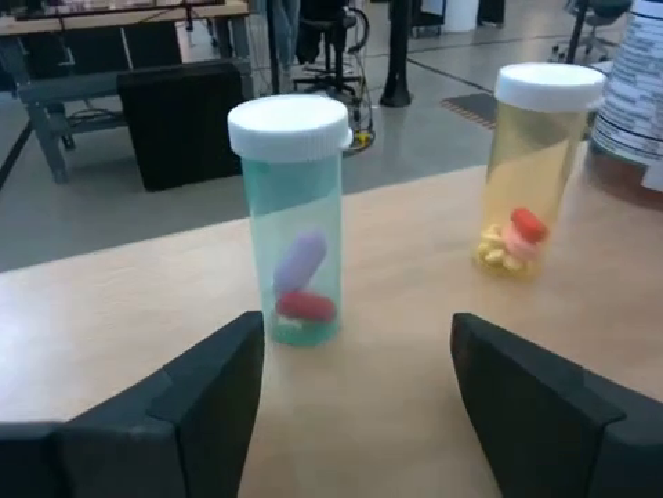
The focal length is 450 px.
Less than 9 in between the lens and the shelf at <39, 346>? yep
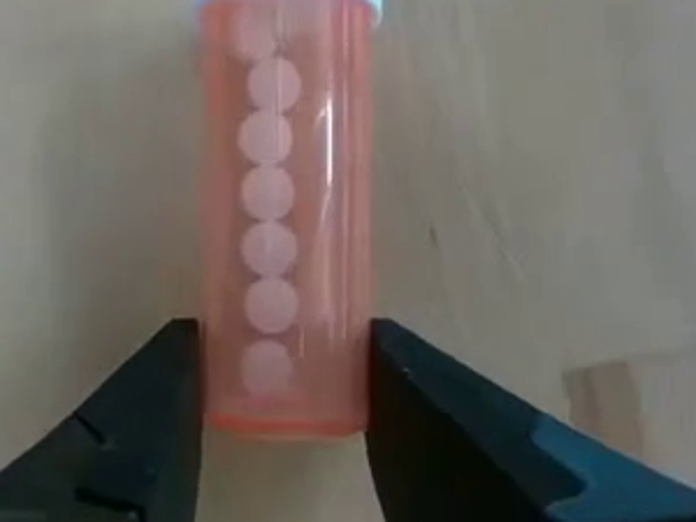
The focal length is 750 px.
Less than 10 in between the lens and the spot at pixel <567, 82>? yep
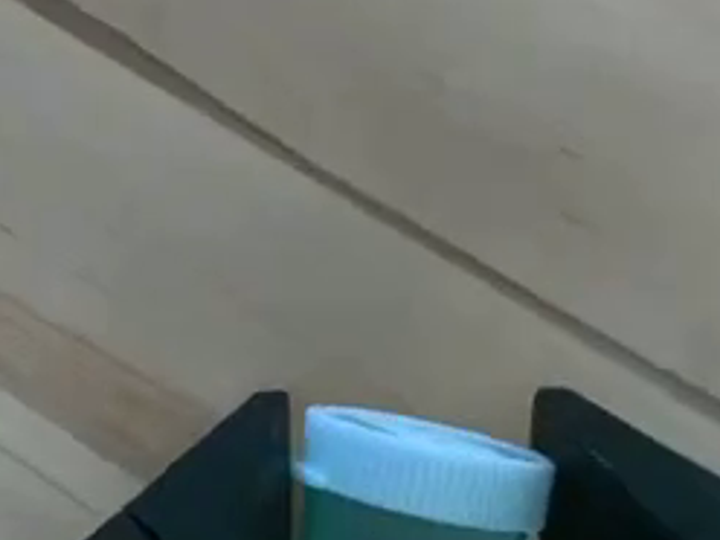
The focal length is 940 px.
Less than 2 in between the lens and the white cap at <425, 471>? nope
